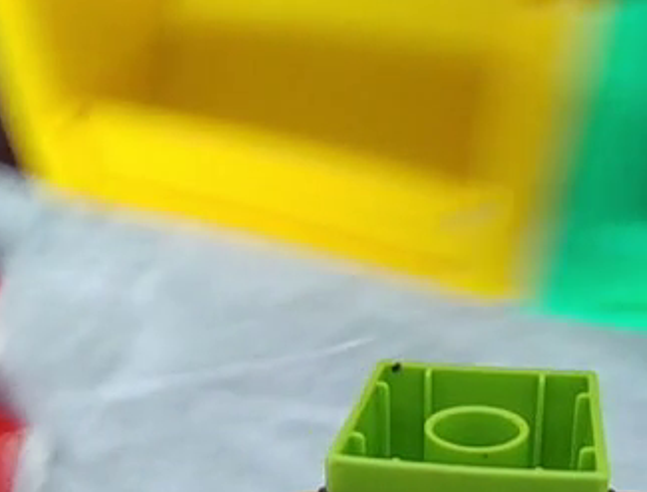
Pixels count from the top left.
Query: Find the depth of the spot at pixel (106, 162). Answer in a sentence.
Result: That's 18.9 centimeters.
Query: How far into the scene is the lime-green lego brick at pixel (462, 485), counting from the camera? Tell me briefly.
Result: Close to 8.6 centimeters.
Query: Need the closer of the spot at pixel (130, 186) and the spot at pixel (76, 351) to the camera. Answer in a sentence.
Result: The spot at pixel (130, 186) is closest.
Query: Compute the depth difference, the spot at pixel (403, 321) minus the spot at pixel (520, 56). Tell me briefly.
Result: Roughly 7.9 centimeters farther from the camera.
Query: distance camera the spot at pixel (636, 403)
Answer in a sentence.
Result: I'd say 20.0 centimeters.
